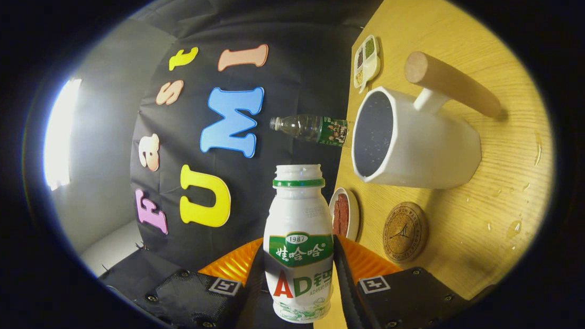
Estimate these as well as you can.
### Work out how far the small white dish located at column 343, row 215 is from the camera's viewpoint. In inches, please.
Estimated at 13.3 in.

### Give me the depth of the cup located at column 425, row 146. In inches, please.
Its depth is about 3.2 in.

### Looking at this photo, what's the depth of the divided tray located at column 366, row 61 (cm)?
It's about 36.0 cm away.

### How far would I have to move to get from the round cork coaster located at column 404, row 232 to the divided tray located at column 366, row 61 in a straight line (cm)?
Looks like 46.8 cm.

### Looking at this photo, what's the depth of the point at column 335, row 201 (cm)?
Around 42.2 cm.

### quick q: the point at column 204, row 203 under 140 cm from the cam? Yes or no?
yes

